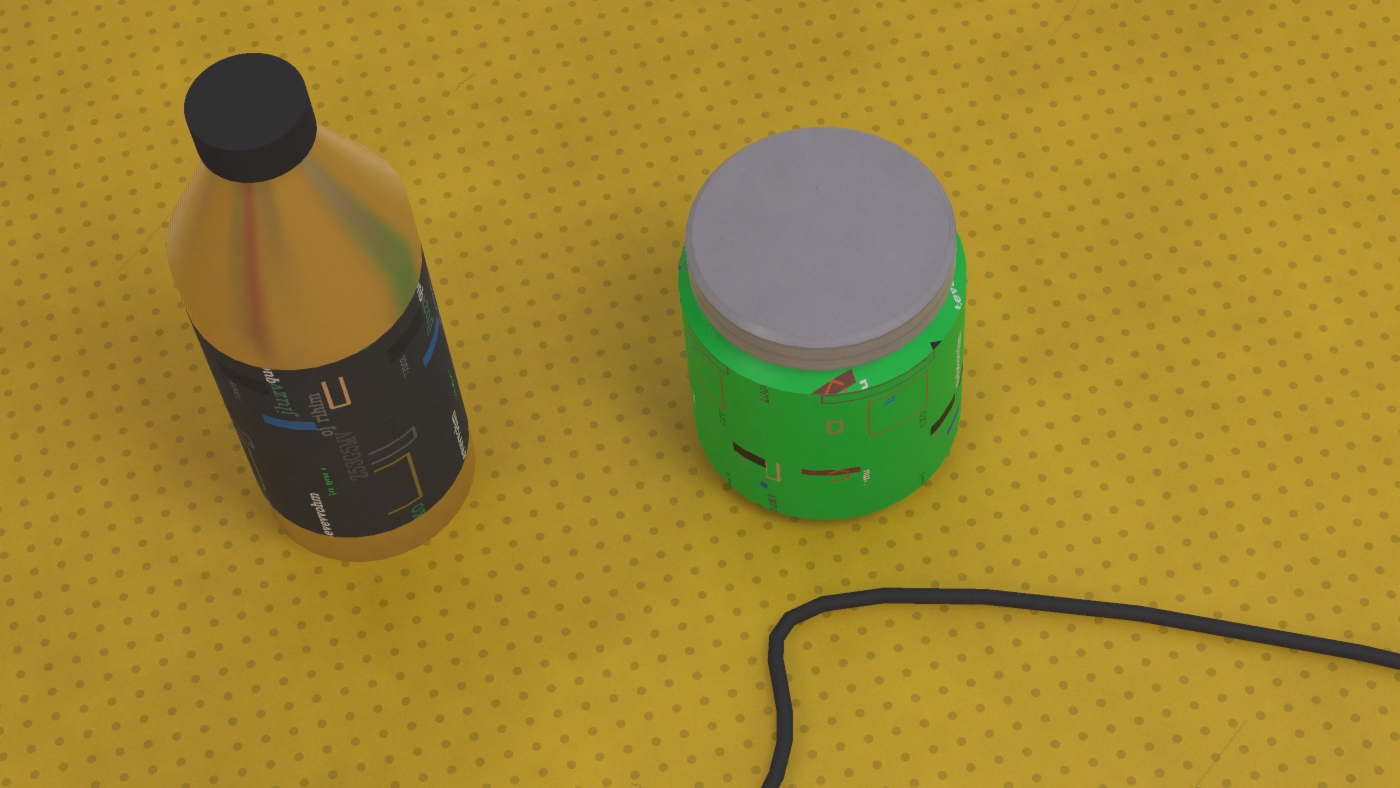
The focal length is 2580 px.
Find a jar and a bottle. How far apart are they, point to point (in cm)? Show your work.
Jar: at (824, 322), depth ≈ 67.7 cm
Bottle: at (317, 318), depth ≈ 65.2 cm
Difference in the image plane ≈ 12.9 cm
Depth difference = 67.7 - 65.2 = 2.5 cm
Total distance = √(difference in the image plane² + depth difference²) = √(12.9² + 2.5²) = 13.1 cm
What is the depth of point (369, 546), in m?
0.75
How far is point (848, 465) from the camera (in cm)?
72.2
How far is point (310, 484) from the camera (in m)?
0.72
